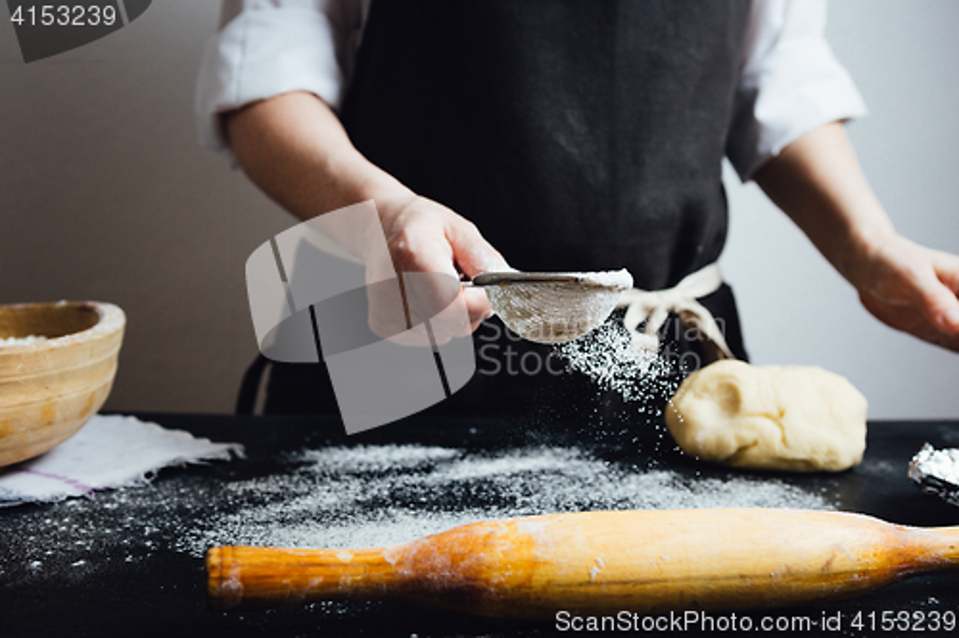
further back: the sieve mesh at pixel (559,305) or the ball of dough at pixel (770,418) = ball of dough
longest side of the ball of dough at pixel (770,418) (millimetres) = 159
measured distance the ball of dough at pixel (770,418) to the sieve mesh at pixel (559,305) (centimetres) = 23
